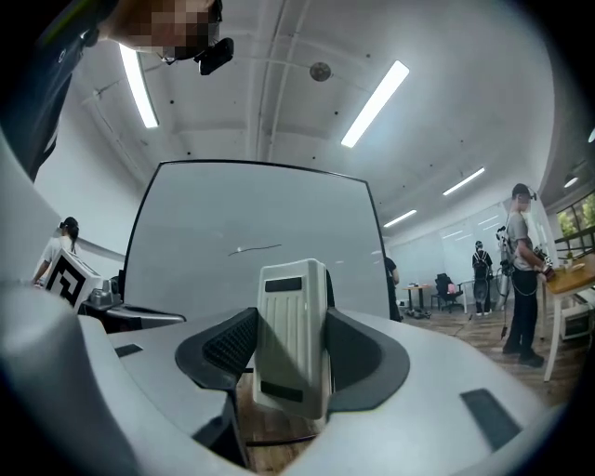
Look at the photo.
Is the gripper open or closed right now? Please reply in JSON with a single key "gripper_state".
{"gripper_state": "closed around an object"}
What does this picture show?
It is a fisheye view of a gripper holding a pale ribbed object in front of a large whiteboard-like panel, in a bright room with several people.
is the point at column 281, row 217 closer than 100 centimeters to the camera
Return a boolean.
true
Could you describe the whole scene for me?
A gripper with dark jaws holds a pale, ribbed, rounded rectangular object in front of a large whiteboard-like panel. Around it is a bright room with a white ceiling, long strip lights and a wood-look floor. Several people are standing about, including one at a wooden table on the right, and a person with a blurred face leans in at the top left.
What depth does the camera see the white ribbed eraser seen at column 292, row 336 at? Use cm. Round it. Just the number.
9
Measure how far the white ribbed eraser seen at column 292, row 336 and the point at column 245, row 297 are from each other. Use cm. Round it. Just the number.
42
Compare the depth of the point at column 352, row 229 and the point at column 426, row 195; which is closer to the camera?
point at column 352, row 229
